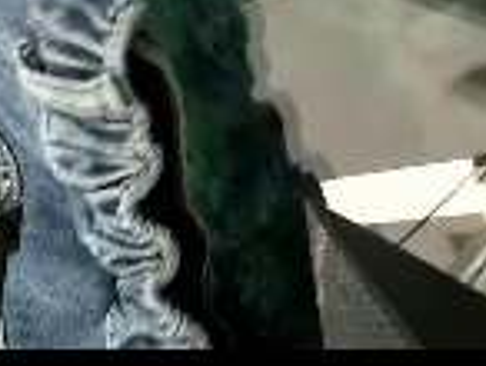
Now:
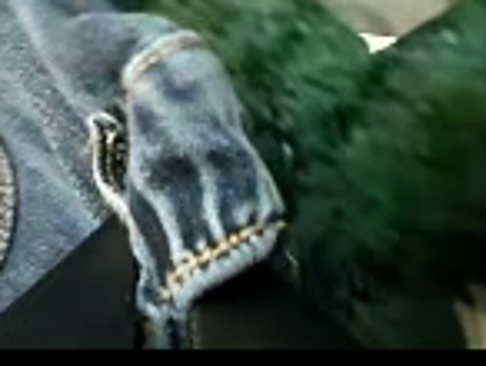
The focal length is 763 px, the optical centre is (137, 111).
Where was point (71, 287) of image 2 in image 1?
on the gripper
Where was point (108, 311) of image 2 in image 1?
on the gripper
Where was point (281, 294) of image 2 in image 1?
on the gripper
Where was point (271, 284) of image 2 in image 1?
on the gripper
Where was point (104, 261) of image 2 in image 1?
on the gripper
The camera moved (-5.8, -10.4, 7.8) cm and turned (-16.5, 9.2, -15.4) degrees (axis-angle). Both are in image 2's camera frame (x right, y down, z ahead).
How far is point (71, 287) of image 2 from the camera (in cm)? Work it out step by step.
Match in image 1: it moves with the camera, so can't triangulate
Depth by eye ≈ 11.8 cm
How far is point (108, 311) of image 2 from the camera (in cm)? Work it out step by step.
Match in image 1: it moves with the camera, so can't triangulate
Depth by eye ≈ 11.4 cm
